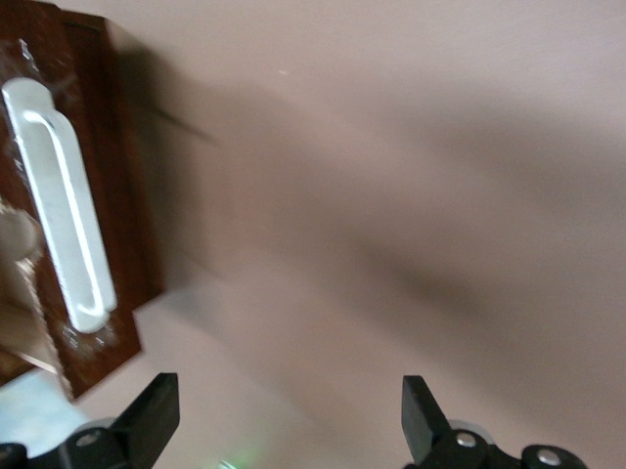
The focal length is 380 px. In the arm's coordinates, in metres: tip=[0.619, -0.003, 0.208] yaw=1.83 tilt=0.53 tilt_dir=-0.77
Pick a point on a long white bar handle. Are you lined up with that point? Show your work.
Long white bar handle: at (59, 205)
Spot straight below the gripper: (407, 209)
Offset right in the picture ≈ -0.260 m
Offset up in the picture ≈ 0.012 m
Picture right, in the arm's axes = (cos(yaw), sin(yaw)) = (cos(1.83), sin(1.83)) = (-0.256, 0.967)
Picture up, in the arm's axes = (-sin(yaw), cos(yaw)) = (-0.967, -0.256)
Move = offset right × picture right + offset up × picture up = -0.260 × (-0.256, 0.967) + 0.012 × (-0.967, -0.256) = (0.055, -0.254) m
New position = tip + move = (0.619, -0.003) + (0.055, -0.254) = (0.674, -0.257) m
Distance to move = √(0.055² + (-0.254)²) = 0.260 m
Lined up (within 0.02 m)? 0.260 ≥ 0.02, so no
